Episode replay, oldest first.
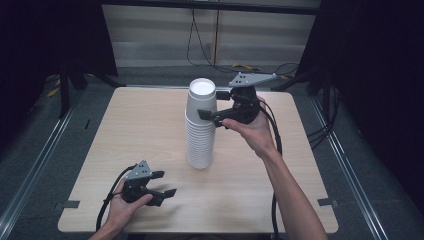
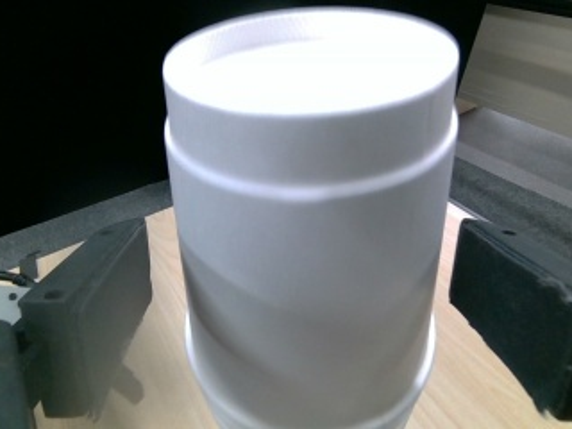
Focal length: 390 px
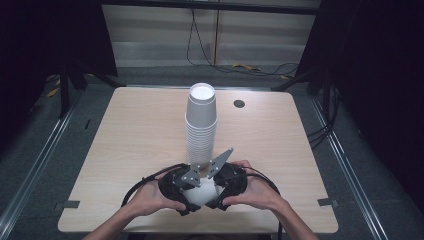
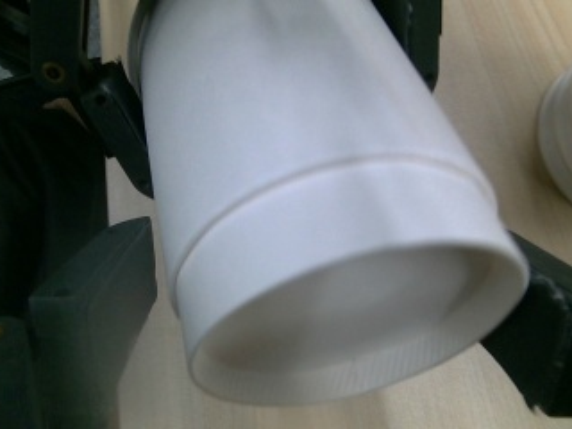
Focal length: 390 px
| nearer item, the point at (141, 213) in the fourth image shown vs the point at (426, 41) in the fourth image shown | the point at (426, 41) in the fourth image shown |
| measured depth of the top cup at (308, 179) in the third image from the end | 78mm |
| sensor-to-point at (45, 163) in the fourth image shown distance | 253mm |
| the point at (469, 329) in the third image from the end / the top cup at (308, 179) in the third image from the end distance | 383mm |
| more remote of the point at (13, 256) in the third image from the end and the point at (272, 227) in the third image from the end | the point at (13, 256) in the third image from the end |
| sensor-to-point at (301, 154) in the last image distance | 63mm |
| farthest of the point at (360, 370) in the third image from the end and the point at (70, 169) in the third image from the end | the point at (70, 169) in the third image from the end |
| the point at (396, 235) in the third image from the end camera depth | 89mm |
